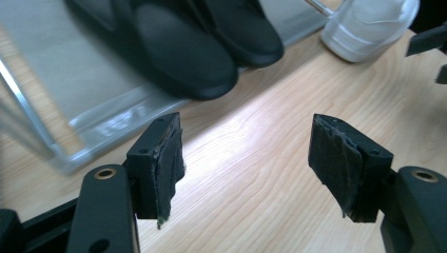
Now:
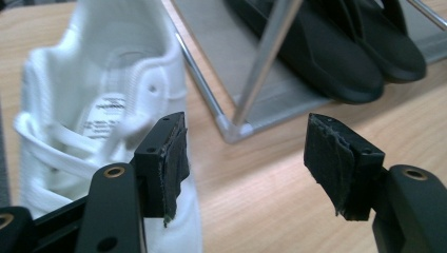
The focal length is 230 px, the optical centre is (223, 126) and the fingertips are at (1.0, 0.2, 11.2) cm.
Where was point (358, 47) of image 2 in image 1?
[212, 39]
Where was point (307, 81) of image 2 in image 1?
[159, 84]
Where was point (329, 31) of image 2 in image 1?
[179, 26]
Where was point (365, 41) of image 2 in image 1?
[219, 31]
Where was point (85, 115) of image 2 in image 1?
out of view
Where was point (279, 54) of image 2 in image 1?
[127, 60]
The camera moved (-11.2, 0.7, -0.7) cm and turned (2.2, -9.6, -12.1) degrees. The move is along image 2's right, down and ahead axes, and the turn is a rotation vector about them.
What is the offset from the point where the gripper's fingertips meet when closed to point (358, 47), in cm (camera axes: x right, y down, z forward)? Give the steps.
Match in image 1: (212, 39)
Lens distortion: small
Corrected for the turn = (212, 39) rotated by (-2.2, 9.6, 12.1) degrees = (268, 52)
Parallax in x = 268 - 358 = -90 px
Pixels from centre = 268 - 223 = 45 px
Depth = (focal length * move right - pixels from centre * move ahead) / parallax = (230 * (-11.2) - 45 * (-0.7)) / (-90) = (-2576 - (-31.5)) / (-90) = -2544.5 / (-90) = 28.3 cm
Right of the camera ~ 16.9 cm
Down from the camera ~ -9.8 cm
From the fingertips = (right, down, depth) - fingertips = (16.9, -9.8, 28.3) - (1.0, 0.2, 11.2) = (15.9, -10.0, 17.1) cm
Between the fingers? no
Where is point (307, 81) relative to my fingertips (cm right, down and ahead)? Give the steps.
Match in image 1: (159, 84)
Lens distortion: small
Corrected for the turn = (159, 84) rotated by (-2.2, 9.6, 12.1) degrees = (208, 86)
Parallax in x = 208 - 307 = -99 px
Pixels from centre = 208 - 223 = -15 px
Depth = (focal length * move right - pixels from centre * move ahead) / parallax = (230 * (-11.2) - (-15) * (-0.7)) / (-99) = (-2576 - 10.5) / (-99) = -2586.5 / (-99) = 26.1 cm
Right of the camera = (x - centre x) * depth / focal length = (307 - 223) * 26.1 / 230 = 9.5 cm
Down from the camera = (y - centre y) * depth / focal length = (81 - 126) * 26.1 / 230 = -5.1 cm
From the fingertips = (right, down, depth) - fingertips = (9.5, -5.1, 26.1) - (1.0, 0.2, 11.2) = (8.5, -5.3, 14.9) cm
Between the fingers? no
